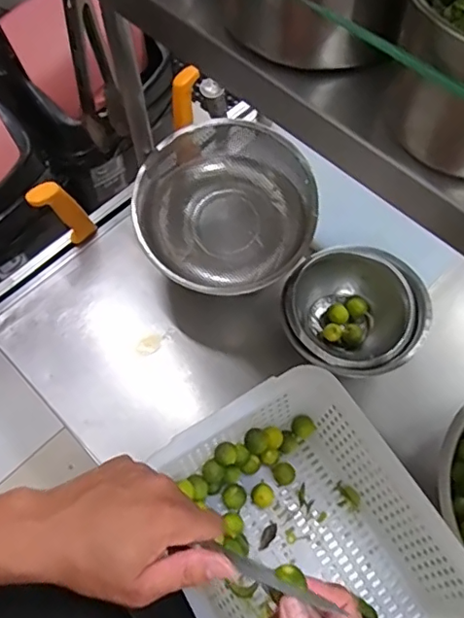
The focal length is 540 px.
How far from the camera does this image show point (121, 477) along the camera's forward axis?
1.345 ft

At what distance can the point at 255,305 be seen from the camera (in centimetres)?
76.9

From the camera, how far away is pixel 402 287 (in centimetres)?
65.3

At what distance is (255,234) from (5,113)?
2.680 feet

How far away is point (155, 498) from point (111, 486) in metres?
0.035

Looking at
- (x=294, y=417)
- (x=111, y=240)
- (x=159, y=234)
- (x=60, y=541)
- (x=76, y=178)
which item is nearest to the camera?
(x=60, y=541)

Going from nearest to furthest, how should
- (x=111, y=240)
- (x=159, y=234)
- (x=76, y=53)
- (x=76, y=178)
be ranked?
(x=76, y=53)
(x=159, y=234)
(x=111, y=240)
(x=76, y=178)

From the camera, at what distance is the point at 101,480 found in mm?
407

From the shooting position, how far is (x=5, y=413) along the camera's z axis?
4.790ft

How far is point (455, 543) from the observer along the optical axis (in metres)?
0.534

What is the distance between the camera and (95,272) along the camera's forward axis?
76.7cm

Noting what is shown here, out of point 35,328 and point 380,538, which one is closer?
point 380,538

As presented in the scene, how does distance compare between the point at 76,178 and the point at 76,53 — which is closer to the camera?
the point at 76,53

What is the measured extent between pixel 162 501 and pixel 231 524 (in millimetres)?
229

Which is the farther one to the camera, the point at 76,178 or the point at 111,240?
the point at 76,178

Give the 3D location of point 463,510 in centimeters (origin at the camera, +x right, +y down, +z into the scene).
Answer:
(23.6, 20.6, 56.6)

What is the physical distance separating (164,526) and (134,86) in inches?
18.02

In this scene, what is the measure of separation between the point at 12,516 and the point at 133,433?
0.285 meters

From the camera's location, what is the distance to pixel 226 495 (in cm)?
60.3

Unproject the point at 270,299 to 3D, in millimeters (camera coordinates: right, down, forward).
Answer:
(55, -13, 766)

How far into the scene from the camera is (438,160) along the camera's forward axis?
0.327 m

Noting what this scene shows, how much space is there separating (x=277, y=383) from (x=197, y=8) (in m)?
0.367

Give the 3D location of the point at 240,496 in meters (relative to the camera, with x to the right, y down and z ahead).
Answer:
(0.010, 0.207, 0.607)
